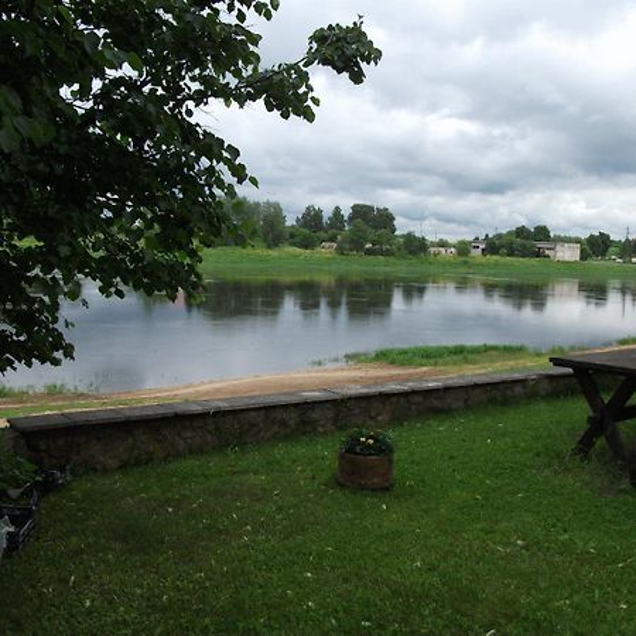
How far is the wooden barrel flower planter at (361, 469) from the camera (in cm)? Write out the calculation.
Edges: (336, 470), (394, 473)
True span ≈ 38.0 cm
Apparent span = √((394 − 336)² + (473 − 470)²) = 58 px
Focal length ≈ 690 px
Distance = focal length × true span ÷ apparent span = 690 × 38.0 ÷ 58 = 452.1 cm
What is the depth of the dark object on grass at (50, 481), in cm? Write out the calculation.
Edges: (35, 487), (70, 470)
True span ≈ 24.6 cm
Apparent span = √((70 − 35)² + (487 − 470)²) = 39 px
Distance = focal length × true span ÷ apparent span = 690 × 24.6 ÷ 39 = 435.2 cm
